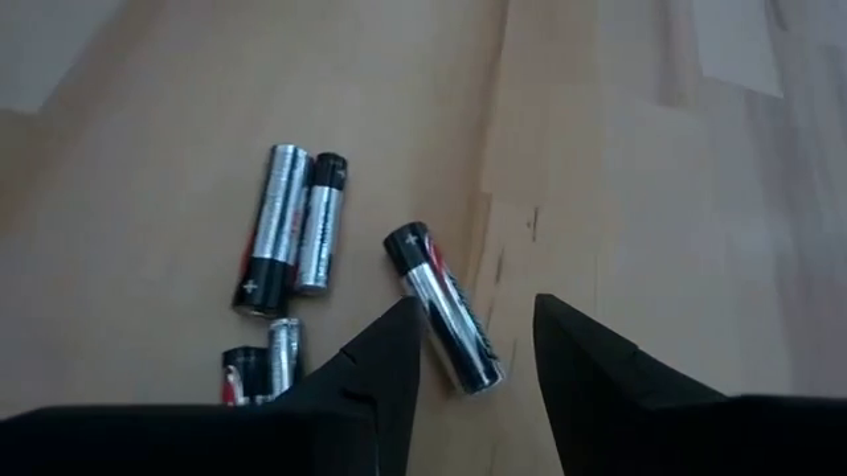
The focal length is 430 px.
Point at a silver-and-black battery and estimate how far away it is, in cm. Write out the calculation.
Position in the image: (269, 265)
Endpoints: (254, 226), (299, 236)
Size in the image = sqrt((299 - 254)^2 + (236 - 226)^2) = 46 px
Actual size: about 1.2 cm
Depth = focal length * actual size / size in the image = 430 * 1.2 / 46 = 11.2 cm
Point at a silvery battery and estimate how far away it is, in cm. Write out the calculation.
Position in the image: (463, 344)
Endpoints: (399, 227), (486, 389)
Size in the image = sqrt((486 - 399)^2 + (389 - 227)^2) = 184 px
Actual size: about 4.9 cm
Depth = focal length * actual size / size in the image = 430 * 4.9 / 184 = 11.5 cm
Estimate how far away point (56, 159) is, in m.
0.123
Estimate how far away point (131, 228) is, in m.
0.118
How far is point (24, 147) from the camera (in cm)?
12.3
